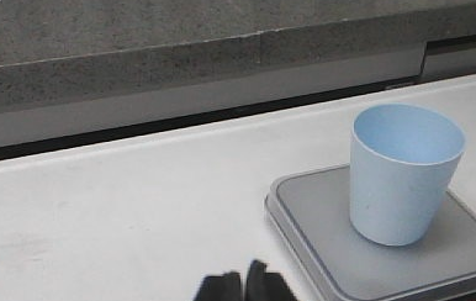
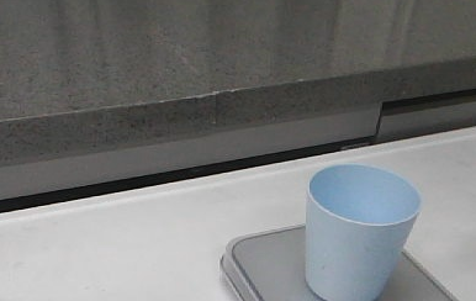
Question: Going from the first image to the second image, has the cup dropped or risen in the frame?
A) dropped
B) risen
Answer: A

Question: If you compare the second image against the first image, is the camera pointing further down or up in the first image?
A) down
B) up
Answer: A

